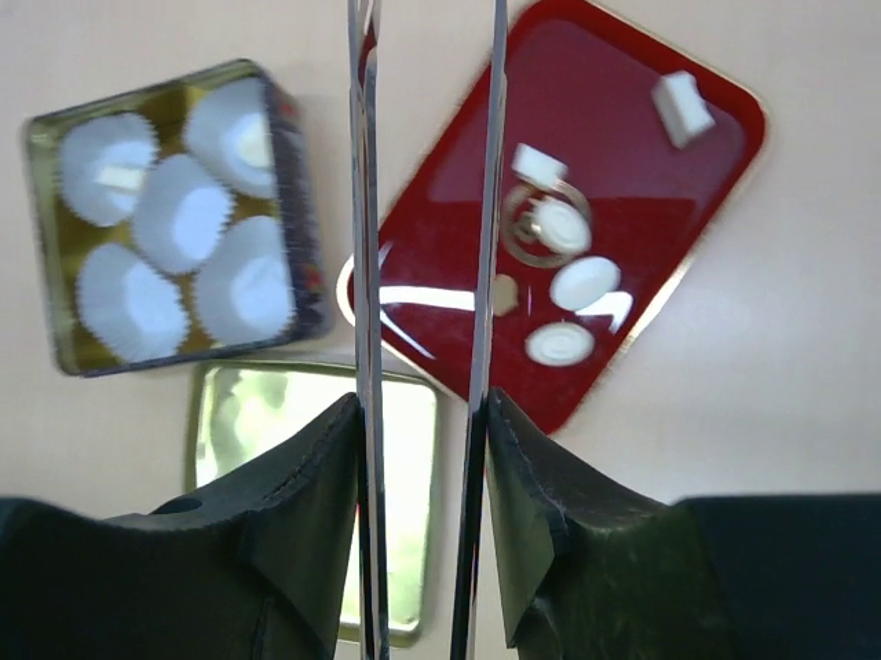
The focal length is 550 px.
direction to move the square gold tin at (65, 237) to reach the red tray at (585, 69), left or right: right
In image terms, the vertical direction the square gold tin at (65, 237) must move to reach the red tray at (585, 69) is up.
